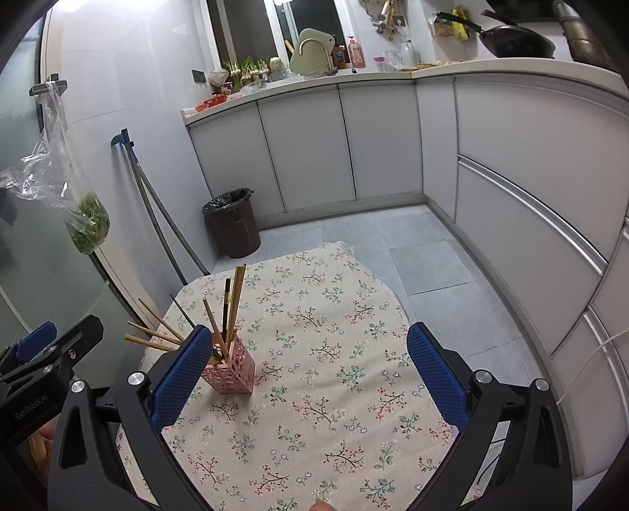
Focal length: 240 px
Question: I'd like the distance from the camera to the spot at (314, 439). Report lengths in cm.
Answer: approx. 29.1 cm

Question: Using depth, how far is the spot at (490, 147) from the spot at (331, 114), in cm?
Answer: approx. 77.3 cm

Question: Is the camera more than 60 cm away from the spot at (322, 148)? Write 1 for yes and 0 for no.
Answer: 1

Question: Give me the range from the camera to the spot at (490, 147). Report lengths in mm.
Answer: approx. 562 mm

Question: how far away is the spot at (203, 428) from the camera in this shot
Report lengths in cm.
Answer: approx. 32.1 cm

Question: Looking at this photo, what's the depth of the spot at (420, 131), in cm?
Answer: approx. 107.0 cm

